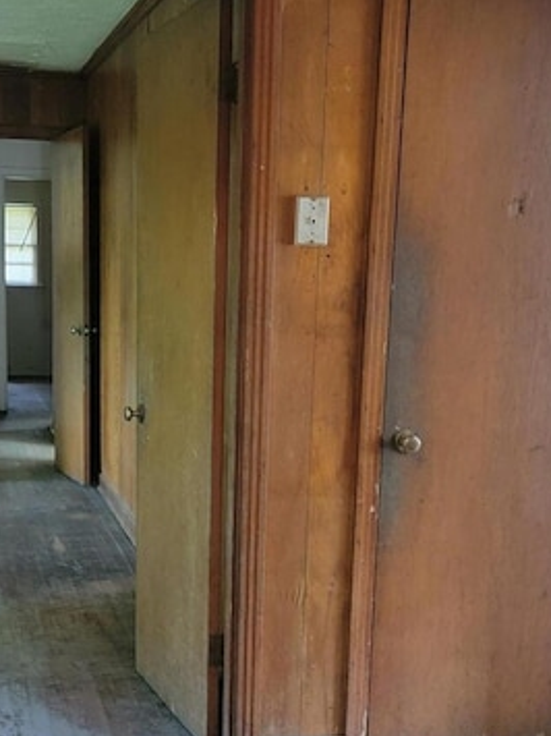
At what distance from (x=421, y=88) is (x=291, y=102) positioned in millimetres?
334

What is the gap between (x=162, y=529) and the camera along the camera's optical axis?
11.8 ft

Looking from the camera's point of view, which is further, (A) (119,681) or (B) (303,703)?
(A) (119,681)

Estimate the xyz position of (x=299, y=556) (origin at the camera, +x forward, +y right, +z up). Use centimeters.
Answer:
(305, 6, -51)

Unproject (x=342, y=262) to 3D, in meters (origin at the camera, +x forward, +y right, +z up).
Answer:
(3.03, 0.16, 0.26)

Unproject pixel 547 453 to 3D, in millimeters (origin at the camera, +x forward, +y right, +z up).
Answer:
(3211, 735, -241)

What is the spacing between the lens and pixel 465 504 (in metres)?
3.15

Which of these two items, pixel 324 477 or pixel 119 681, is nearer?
pixel 324 477

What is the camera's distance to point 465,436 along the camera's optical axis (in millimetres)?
3147

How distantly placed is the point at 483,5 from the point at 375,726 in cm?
190

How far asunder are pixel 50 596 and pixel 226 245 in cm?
213

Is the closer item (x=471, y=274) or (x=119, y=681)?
(x=471, y=274)

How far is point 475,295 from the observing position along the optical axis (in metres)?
3.13

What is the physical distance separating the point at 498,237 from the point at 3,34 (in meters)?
3.64

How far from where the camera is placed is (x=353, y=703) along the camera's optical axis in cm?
310

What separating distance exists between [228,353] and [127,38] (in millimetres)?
3071

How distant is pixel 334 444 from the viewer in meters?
3.06

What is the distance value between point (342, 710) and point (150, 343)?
1.34 metres

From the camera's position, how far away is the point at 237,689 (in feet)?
9.91

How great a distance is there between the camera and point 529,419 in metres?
3.19

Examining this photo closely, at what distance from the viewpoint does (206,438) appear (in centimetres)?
322
